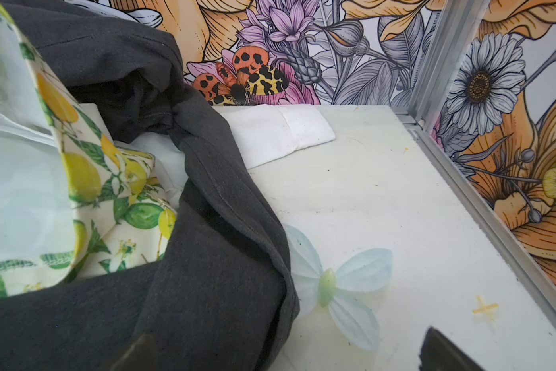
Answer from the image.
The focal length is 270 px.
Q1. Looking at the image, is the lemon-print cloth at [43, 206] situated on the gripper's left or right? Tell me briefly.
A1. Going by the photo, left.

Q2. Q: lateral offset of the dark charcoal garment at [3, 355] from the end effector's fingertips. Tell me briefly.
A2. Roughly 11 centimetres to the left for the dark charcoal garment at [3, 355].

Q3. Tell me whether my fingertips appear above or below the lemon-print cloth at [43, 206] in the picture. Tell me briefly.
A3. The fingertips appear below the lemon-print cloth at [43, 206] in the picture.

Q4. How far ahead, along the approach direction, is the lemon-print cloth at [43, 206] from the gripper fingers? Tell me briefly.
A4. That'd be 6 centimetres.

